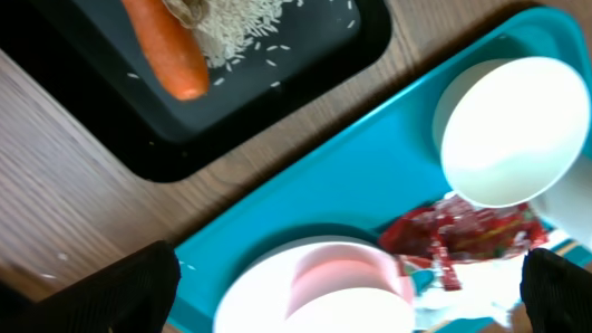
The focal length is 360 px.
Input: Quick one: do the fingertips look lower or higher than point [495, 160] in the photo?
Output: lower
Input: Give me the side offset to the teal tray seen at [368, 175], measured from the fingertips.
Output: 15 millimeters to the right
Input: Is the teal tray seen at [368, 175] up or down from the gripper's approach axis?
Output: down
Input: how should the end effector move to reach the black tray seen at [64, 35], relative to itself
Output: 175 millimeters to the left, 29 millimeters up, 151 millimeters forward
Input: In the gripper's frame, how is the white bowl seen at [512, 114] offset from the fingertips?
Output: 130 millimeters to the right, 43 millimeters down, 198 millimeters forward
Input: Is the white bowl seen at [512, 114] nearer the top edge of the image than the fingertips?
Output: yes
